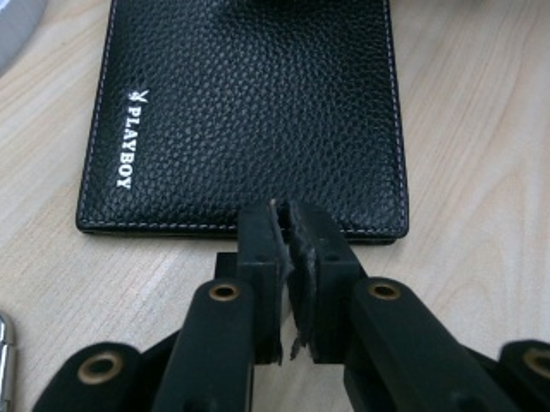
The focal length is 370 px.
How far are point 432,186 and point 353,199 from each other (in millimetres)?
37

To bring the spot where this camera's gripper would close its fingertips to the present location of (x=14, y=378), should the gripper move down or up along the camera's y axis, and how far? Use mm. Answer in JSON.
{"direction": "down", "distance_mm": 38}

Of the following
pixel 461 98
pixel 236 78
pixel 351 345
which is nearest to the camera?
pixel 351 345

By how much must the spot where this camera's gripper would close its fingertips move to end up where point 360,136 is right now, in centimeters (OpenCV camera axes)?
(2.4, -3.0, 0.6)

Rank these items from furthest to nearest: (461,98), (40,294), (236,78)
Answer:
(461,98) > (236,78) > (40,294)

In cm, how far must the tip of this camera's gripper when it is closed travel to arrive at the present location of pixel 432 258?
4.8

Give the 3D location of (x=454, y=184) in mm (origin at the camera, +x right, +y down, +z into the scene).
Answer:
(61, -7, 132)

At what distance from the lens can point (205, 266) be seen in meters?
0.111

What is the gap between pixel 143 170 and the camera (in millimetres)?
110

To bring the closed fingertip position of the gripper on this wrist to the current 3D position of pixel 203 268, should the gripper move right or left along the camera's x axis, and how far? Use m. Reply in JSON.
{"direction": "left", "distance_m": 0.024}

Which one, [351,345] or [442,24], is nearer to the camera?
[351,345]

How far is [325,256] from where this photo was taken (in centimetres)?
7.1

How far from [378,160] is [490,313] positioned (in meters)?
0.055

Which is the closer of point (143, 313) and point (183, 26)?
point (143, 313)

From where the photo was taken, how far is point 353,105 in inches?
4.88

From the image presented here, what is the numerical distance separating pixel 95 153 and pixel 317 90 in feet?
0.243

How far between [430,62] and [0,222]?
0.558 feet

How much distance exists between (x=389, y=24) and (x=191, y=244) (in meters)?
0.108

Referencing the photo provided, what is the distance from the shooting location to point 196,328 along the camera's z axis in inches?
2.20

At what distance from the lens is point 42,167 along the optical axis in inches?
4.77

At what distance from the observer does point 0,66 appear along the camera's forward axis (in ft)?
0.448

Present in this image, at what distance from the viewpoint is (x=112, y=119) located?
0.116 metres

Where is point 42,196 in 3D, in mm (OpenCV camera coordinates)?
(-76, -3, 116)

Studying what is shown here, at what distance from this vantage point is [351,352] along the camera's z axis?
0.071 m

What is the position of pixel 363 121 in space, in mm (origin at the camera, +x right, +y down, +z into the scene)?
(28, -27, 122)

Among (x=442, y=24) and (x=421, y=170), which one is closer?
(x=421, y=170)

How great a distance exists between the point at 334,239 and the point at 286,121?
5.6 centimetres
